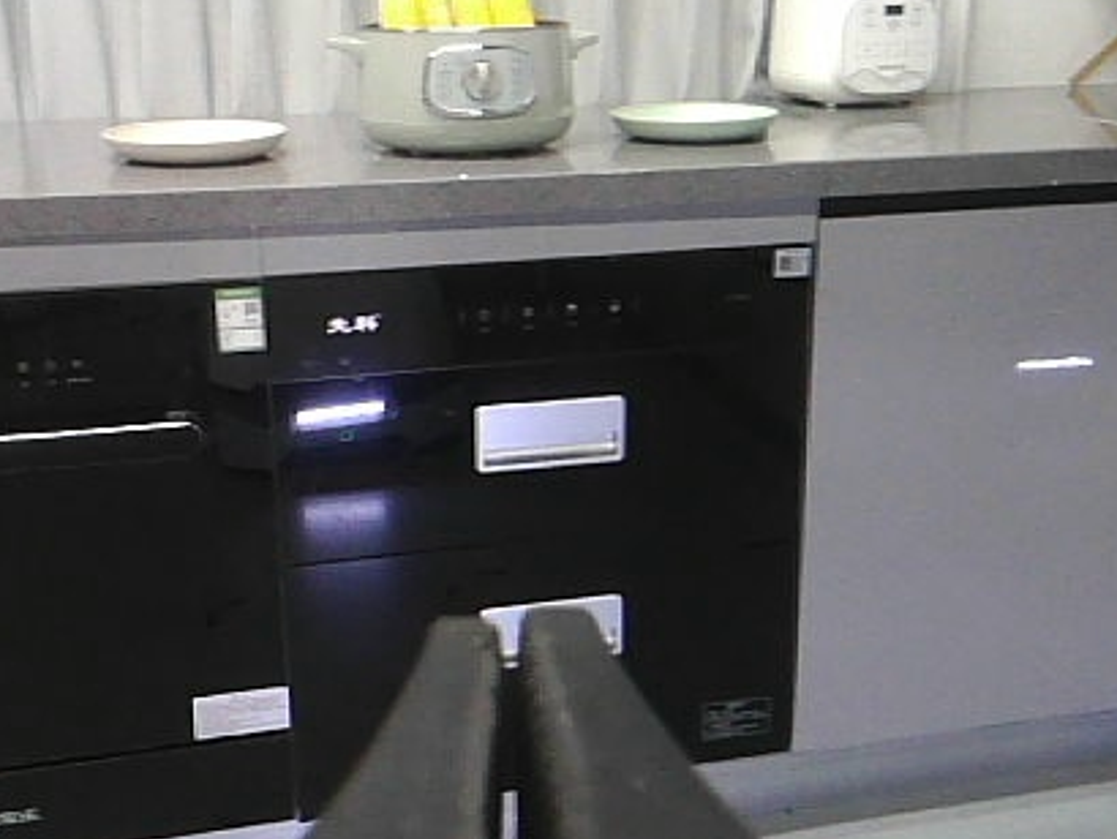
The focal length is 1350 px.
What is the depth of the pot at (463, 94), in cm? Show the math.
Physical size ≈ 12.8 cm
Edges: (462, 29), (464, 155)
Size in the image = sqrt((464 - 462)^2 + (155 - 29)^2) = 126 px
Distance from the camera = focal length * physical size / size in the image = 1350 * 12.8 / 126 = 137.1 cm
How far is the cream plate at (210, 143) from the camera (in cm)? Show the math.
Physical size ≈ 16.9 cm
Edges: (110, 143), (276, 143)
Size in the image = 276 - 110 = 166 px
Distance from the camera = focal length * physical size / size in the image = 1350 * 16.9 / 166 = 137.4 cm
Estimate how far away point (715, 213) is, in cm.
140.0
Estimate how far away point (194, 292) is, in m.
1.304
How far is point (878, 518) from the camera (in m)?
1.569
